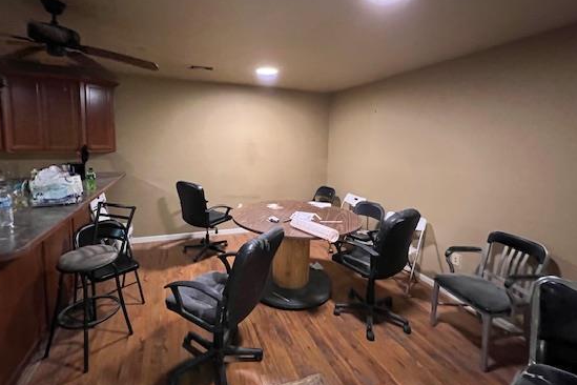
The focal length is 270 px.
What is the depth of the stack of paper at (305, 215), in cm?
261.3
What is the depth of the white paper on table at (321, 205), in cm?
314.8
